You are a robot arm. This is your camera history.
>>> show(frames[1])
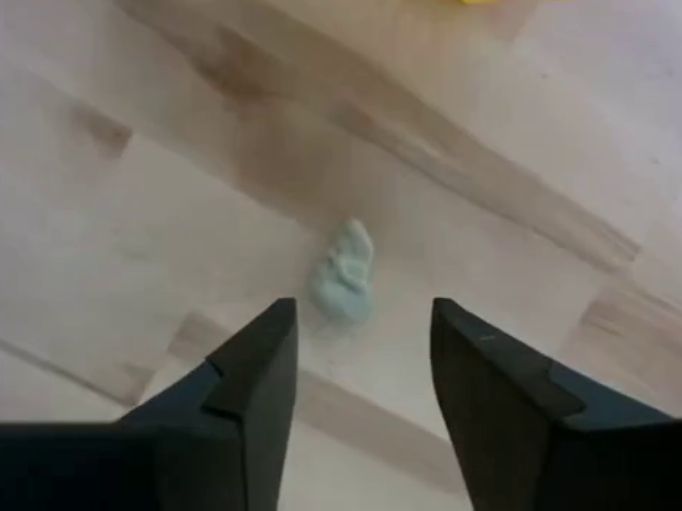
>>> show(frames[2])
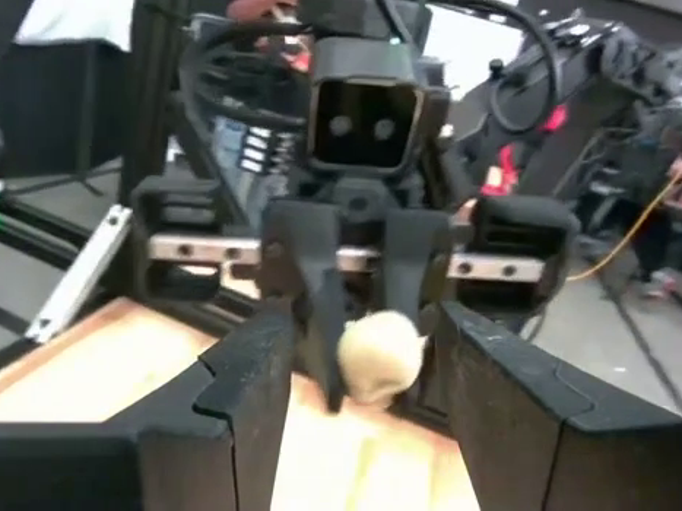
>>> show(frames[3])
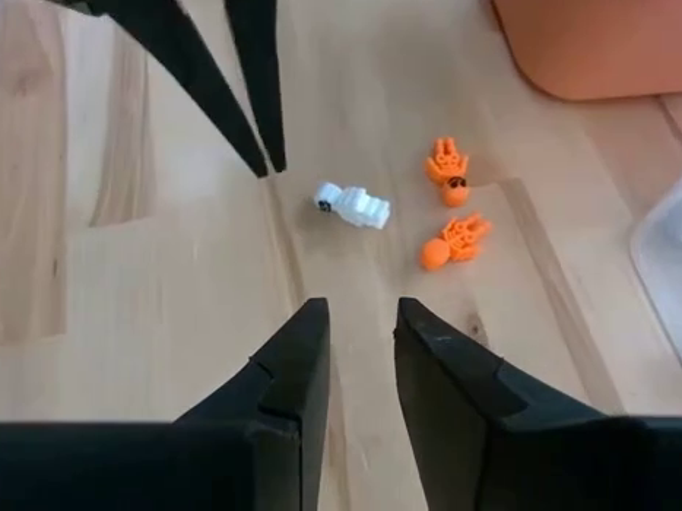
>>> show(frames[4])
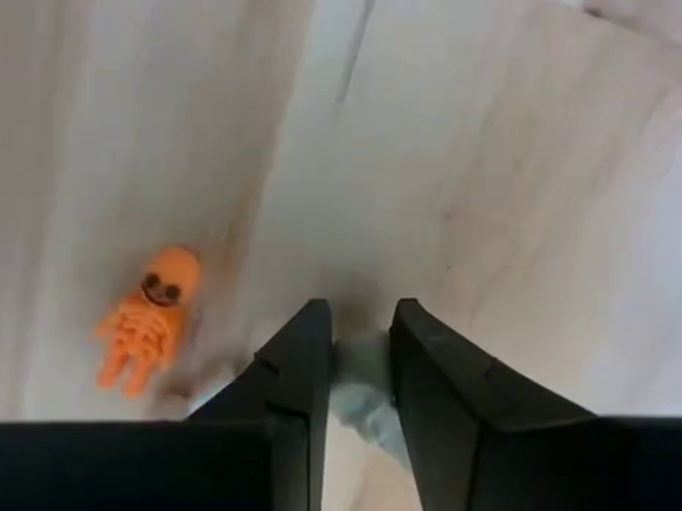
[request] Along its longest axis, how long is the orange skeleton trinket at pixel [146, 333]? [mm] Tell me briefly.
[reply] It's 37 millimetres long.
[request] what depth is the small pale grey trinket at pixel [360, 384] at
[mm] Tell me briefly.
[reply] Maybe 104 millimetres.
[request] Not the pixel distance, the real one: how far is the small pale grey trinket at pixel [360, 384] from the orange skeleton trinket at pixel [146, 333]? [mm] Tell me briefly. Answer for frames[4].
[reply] About 48 millimetres, straight-line.
